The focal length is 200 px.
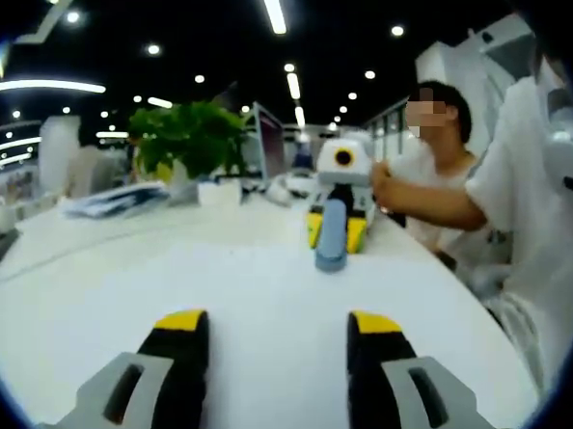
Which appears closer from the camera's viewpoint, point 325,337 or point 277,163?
point 325,337

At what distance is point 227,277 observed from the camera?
171mm

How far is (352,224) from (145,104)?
19.999ft

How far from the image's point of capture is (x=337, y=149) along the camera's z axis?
27.4cm

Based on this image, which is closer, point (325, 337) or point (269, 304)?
point (325, 337)

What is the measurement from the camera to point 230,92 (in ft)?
5.394

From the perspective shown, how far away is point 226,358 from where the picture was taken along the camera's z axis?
0.089 metres

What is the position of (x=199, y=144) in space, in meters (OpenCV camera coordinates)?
(-0.190, -0.154, 0.402)

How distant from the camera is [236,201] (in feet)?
1.510

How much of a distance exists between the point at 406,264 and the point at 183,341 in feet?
0.711

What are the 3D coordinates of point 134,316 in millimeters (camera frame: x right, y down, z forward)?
(-108, 72, 103)

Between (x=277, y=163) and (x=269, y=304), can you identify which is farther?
(x=277, y=163)

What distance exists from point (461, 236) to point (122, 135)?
656.1 cm

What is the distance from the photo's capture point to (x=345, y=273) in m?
0.183

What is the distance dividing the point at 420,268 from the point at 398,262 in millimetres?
26

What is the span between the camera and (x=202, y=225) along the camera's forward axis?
0.310 m

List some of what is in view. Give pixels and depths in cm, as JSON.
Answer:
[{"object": "punch", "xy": [331, 239], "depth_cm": 18.8}, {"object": "green plant", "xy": [187, 140], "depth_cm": 38.0}, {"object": "white paper", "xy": [266, 270], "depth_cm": 18.6}]

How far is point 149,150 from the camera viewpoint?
1.293ft
